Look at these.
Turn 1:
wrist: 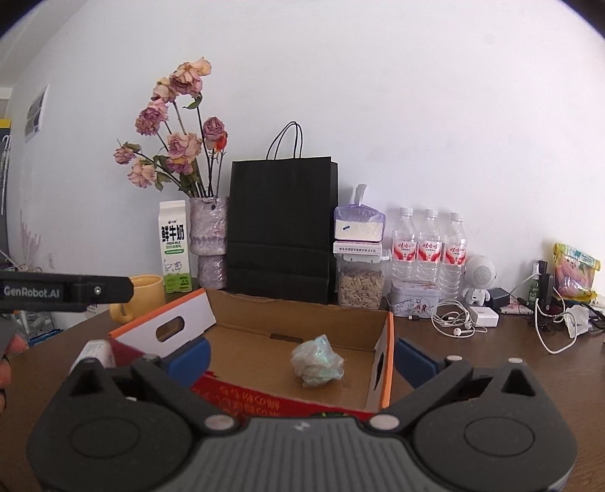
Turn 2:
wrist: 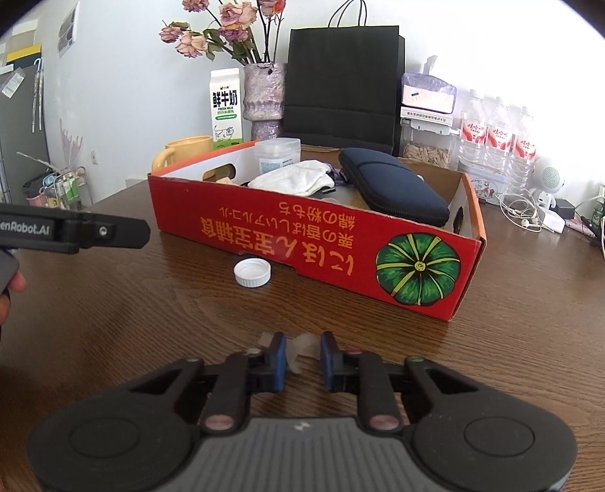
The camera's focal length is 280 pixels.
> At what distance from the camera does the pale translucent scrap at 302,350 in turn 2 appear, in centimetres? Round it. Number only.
16
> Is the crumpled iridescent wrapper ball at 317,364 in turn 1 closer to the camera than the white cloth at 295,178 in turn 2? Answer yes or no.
no
